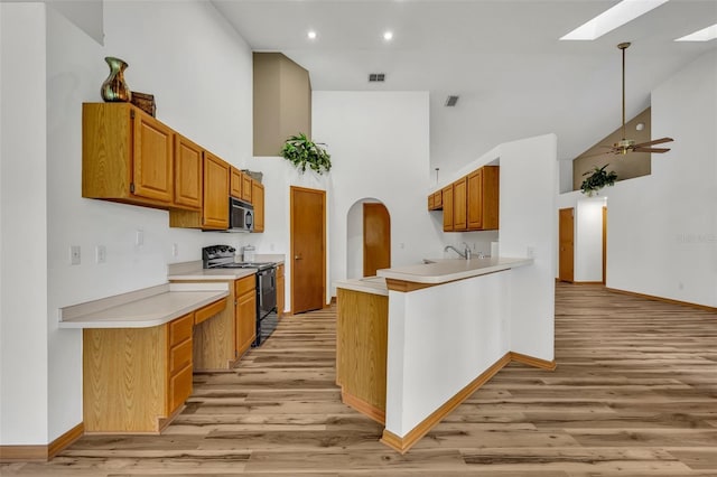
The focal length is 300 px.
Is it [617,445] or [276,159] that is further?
[276,159]

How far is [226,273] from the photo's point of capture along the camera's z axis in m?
3.08

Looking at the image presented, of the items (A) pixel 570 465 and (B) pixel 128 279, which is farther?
(B) pixel 128 279

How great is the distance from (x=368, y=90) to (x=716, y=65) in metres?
6.01

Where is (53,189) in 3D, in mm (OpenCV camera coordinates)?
(-1765, -282, 1724)

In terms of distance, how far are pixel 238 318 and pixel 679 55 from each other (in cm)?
838

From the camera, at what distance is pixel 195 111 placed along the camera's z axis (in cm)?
351

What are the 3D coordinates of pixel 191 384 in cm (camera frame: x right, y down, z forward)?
(-126, 110, 225)

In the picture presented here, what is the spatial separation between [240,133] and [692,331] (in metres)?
7.03

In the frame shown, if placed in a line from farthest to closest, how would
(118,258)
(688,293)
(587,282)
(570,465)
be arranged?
(587,282)
(688,293)
(118,258)
(570,465)

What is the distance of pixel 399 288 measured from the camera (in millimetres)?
1743

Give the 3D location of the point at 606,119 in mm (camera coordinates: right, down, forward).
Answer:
(6166, -2965, 7406)

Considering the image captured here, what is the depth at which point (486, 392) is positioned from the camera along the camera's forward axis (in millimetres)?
2426

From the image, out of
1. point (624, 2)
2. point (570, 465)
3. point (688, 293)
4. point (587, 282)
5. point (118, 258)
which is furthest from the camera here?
point (587, 282)

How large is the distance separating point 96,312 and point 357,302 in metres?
1.71

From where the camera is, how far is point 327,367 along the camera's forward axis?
9.50 ft

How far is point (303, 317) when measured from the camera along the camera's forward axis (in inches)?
187

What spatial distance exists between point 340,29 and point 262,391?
482 centimetres

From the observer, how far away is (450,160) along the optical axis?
8.82m

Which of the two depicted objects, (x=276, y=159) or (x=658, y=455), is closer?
(x=658, y=455)

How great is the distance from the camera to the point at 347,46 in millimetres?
4773

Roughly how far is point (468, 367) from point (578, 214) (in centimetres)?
763

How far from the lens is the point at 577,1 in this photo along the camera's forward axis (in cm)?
388
